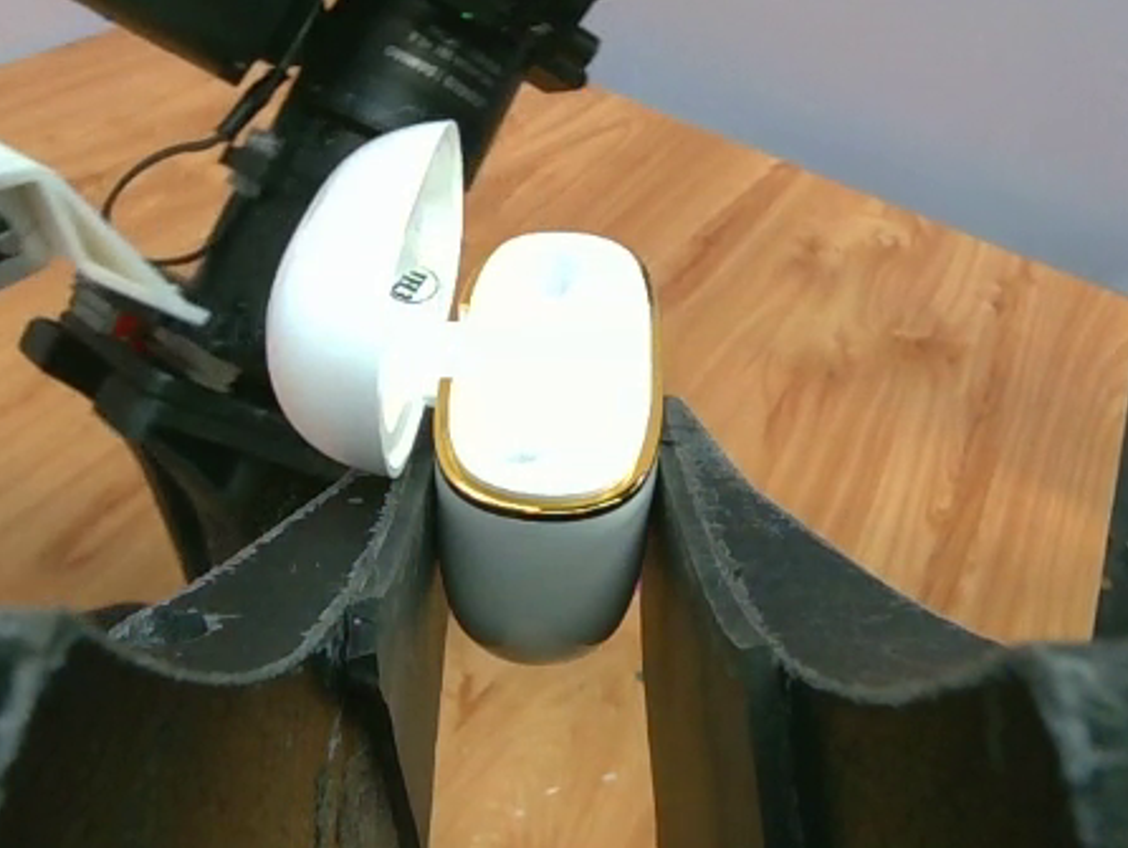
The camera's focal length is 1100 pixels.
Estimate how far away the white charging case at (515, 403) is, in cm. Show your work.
Real span ≈ 4.9 cm
Opposite edges: (328, 181), (642, 552)
Span in the image = sqrt((642 - 328)^2 + (552 - 181)^2) = 486 px
Depth = focal length * real span / span in the image = 1100 * 4.9 / 486 = 11.1 cm
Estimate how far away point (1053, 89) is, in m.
0.74
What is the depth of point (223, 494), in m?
0.26
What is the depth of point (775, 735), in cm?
6.2
